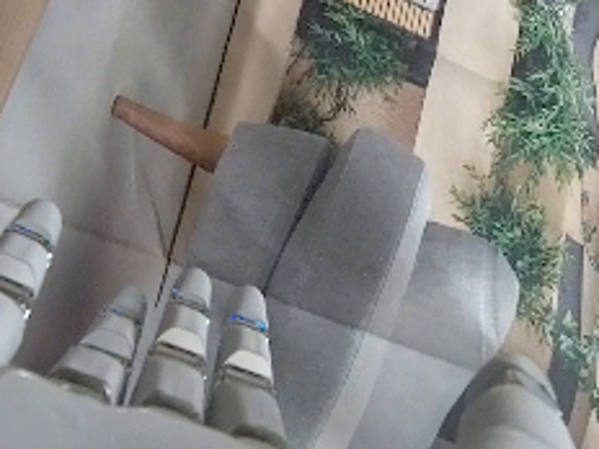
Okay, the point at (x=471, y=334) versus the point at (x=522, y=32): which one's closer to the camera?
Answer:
The point at (x=471, y=334).
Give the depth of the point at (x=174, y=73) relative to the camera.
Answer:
About 51.1cm.
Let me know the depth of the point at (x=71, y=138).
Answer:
About 49.0cm.
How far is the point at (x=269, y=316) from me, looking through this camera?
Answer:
About 50.9cm.
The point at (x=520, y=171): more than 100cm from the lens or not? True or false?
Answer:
False.
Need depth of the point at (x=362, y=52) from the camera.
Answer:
About 52.6cm.
